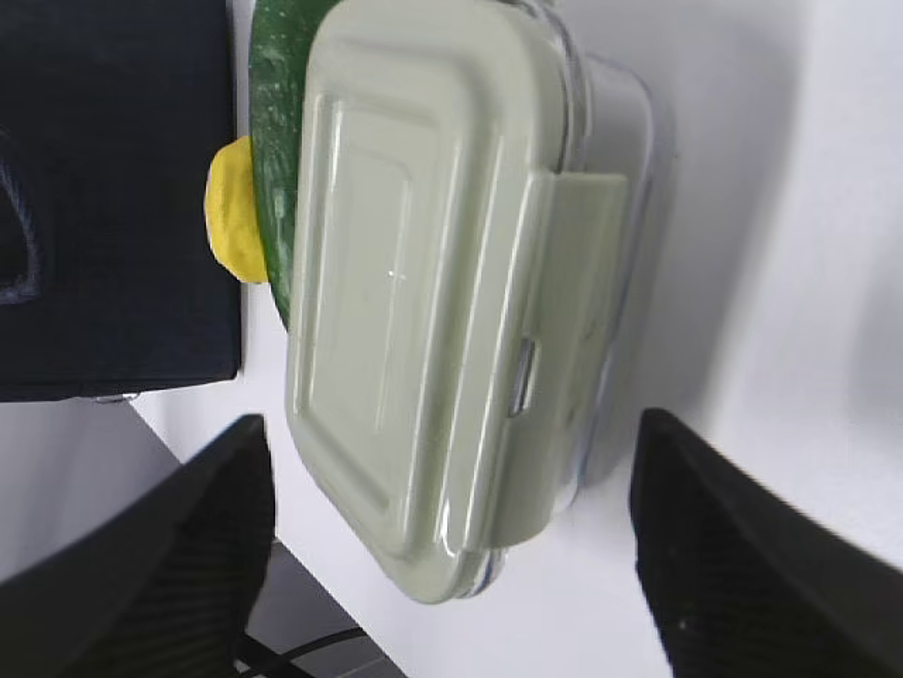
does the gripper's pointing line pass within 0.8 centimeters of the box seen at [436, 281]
no
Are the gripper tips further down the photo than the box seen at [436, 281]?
yes
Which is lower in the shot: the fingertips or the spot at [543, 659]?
the spot at [543, 659]
